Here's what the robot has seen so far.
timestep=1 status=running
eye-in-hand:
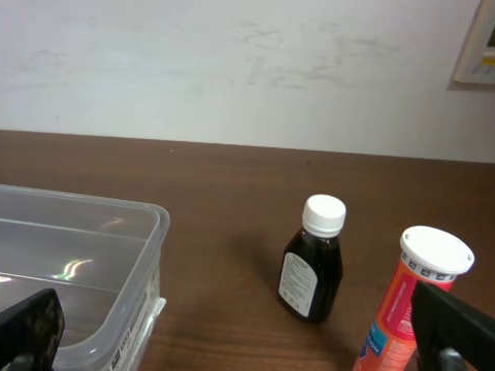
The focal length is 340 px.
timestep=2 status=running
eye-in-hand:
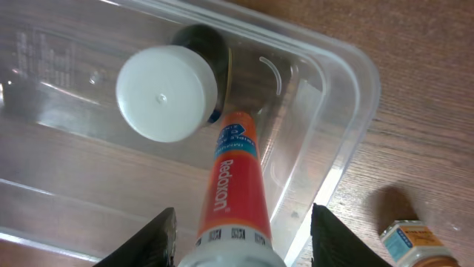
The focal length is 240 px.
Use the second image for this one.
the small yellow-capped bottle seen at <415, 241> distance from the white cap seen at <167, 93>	234 mm.
